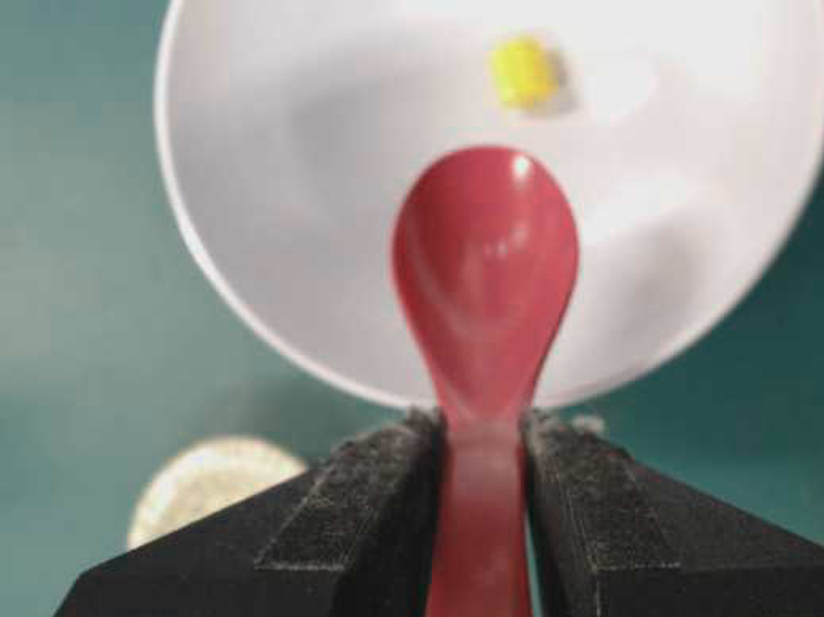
(1) If I'm looking through this camera, how far away is the yellow hexagonal prism block at <521, 72>? (Unit: mm) Roughly is fine.
Solution: 270 mm
(2) how far is the bowl at <286, 95> from the yellow hexagonal prism block at <521, 72> in real life
(Unit: mm) Roughly is fine.
Solution: 61 mm
(3) Width across the yellow hexagonal prism block at <521, 72>, please. (Unit: mm) Roughly is fine.
Solution: 16 mm
